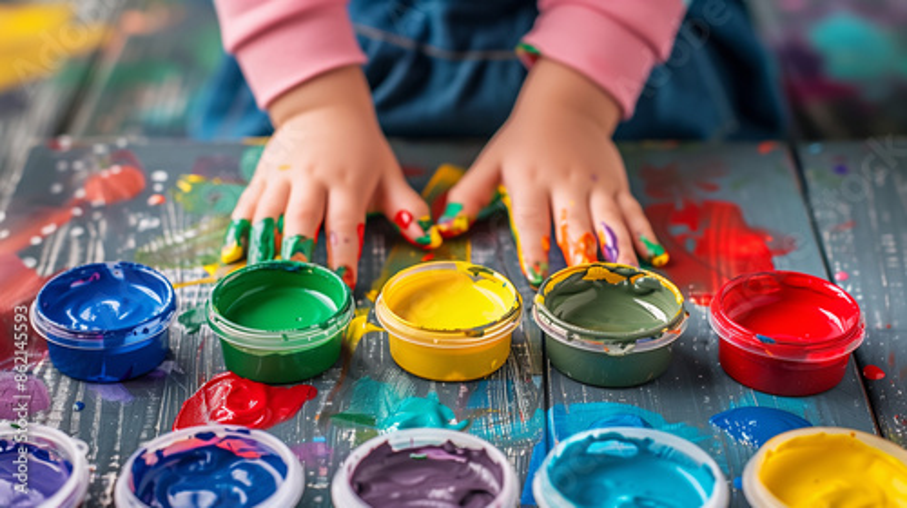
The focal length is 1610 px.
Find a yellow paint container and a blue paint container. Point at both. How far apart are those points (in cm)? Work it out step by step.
Yellow paint container: at (448, 320), depth ≈ 60.5 cm
Blue paint container: at (106, 320), depth ≈ 60.0 cm
Offset in the image plane ≈ 12.8 cm
Depth offset = 60.5 - 60.0 = 0.5 cm
Total distance = sqrt(offset in the image plane^2 + depth offset^2) = sqrt(12.8^2 + 0.5^2) = 12.8 cm
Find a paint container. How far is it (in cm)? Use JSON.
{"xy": [610, 323], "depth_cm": 60.3}
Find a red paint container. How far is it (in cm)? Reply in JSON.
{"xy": [786, 332], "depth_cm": 59.8}
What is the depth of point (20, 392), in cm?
58.6
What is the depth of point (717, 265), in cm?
65.9
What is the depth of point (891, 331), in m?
0.622
